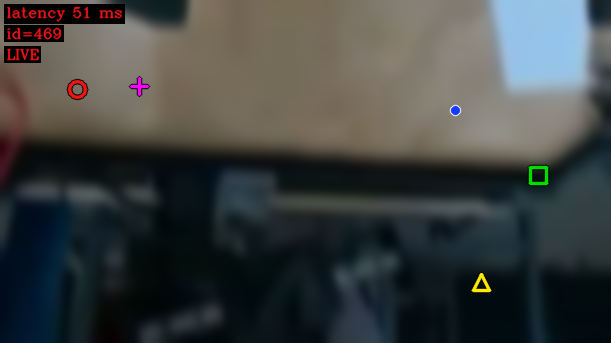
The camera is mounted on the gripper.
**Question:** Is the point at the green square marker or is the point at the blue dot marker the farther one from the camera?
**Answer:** The point at the green square marker

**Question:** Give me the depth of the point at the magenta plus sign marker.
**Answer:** 604 millimetres

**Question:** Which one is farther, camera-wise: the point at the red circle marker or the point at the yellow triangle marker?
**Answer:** The point at the yellow triangle marker

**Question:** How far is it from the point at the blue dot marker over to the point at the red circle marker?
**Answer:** 293 millimetres

